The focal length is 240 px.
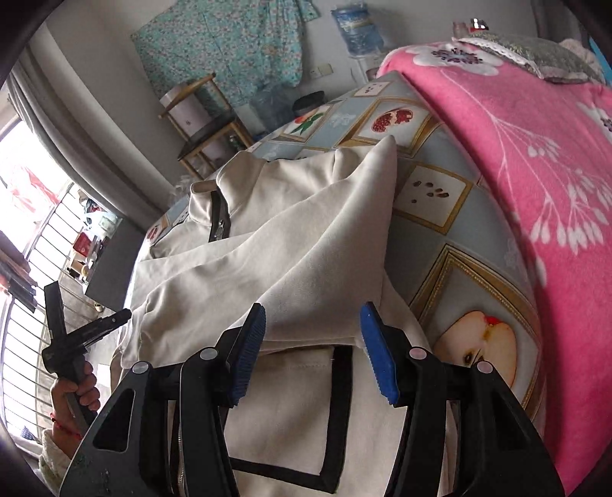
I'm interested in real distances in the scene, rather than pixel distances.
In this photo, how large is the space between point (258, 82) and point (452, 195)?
1771mm

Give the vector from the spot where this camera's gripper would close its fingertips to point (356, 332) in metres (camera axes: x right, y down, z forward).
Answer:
(0.028, 0.018, 0.018)

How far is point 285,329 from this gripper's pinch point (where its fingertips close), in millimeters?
35

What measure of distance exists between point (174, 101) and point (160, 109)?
0.396 meters

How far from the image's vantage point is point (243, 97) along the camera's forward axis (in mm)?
1454

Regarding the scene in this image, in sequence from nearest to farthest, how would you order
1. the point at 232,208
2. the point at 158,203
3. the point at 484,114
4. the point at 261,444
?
1. the point at 261,444
2. the point at 484,114
3. the point at 232,208
4. the point at 158,203

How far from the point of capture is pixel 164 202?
1.569 meters

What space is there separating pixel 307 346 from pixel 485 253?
146 mm

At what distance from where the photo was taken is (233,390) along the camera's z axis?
2.43 inches

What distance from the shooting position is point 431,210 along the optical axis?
169mm

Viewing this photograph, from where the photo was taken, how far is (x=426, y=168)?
0.193 meters

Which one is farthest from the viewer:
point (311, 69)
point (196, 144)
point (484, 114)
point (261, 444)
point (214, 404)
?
point (311, 69)

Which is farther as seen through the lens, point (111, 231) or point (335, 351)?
point (111, 231)

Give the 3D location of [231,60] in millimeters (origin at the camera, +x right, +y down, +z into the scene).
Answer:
(-578, -1367, 1197)

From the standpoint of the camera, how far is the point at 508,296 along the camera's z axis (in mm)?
108

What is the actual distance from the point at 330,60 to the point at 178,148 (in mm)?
1302

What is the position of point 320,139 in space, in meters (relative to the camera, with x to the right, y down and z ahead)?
(0.012, -0.157, 0.306)

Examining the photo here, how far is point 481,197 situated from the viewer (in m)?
0.153

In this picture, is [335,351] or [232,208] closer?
[335,351]

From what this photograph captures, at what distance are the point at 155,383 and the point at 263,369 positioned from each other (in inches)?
4.73

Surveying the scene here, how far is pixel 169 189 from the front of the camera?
1.465 metres

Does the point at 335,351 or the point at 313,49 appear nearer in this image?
the point at 335,351

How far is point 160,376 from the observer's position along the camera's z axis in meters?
0.063

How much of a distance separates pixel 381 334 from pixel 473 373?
4.1 cm

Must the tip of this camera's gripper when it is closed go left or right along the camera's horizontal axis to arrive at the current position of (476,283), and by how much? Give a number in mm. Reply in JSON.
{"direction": "right", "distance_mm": 106}

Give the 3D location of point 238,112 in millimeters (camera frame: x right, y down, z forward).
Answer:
(-575, -1081, 1543)

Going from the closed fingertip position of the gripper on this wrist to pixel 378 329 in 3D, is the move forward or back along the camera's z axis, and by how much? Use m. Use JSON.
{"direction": "back", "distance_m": 0.038}
